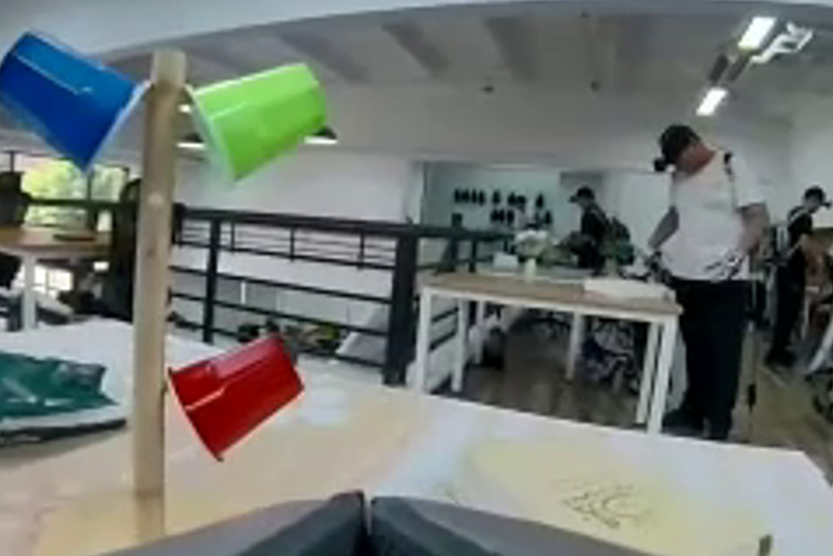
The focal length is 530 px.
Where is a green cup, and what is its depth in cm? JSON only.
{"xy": [257, 117], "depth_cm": 31.8}
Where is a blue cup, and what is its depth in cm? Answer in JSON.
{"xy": [54, 89], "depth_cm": 26.9}
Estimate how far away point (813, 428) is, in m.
2.629
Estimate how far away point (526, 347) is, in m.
4.418
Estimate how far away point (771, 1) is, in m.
2.056
